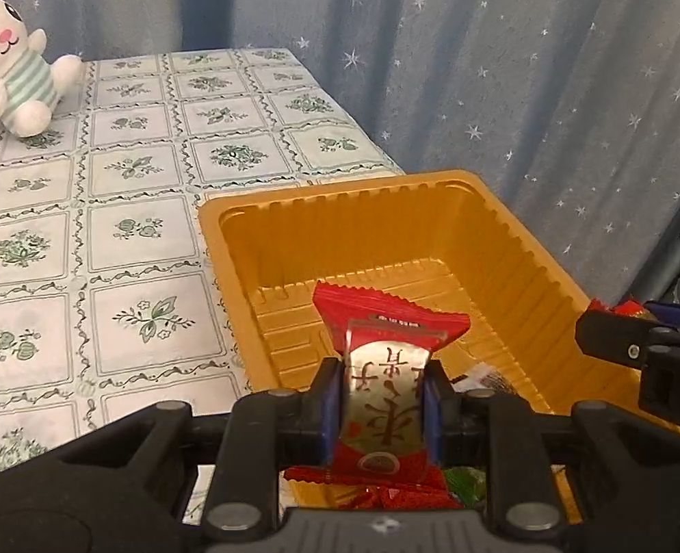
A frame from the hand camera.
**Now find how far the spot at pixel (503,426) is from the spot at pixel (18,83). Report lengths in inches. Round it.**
21

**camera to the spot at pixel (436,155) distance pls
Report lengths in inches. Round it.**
36

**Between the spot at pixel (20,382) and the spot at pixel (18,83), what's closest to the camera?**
spot at pixel (20,382)

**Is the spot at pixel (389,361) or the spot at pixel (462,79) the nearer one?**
spot at pixel (389,361)

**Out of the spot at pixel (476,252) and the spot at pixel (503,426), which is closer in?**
spot at pixel (503,426)

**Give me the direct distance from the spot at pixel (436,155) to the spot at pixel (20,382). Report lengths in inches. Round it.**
32

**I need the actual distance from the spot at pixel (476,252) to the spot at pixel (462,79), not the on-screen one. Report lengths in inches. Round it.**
21

